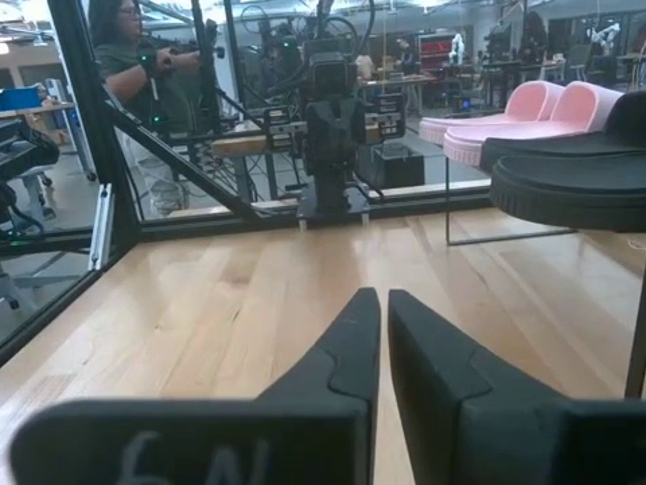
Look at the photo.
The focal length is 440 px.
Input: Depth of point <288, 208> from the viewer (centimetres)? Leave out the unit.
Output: 80.6
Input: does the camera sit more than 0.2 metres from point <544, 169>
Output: yes
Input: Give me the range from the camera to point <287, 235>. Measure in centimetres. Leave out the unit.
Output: 75.4
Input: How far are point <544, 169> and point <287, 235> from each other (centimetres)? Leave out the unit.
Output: 52.4
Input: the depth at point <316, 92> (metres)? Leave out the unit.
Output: 0.596
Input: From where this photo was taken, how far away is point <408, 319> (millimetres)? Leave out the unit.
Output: 86
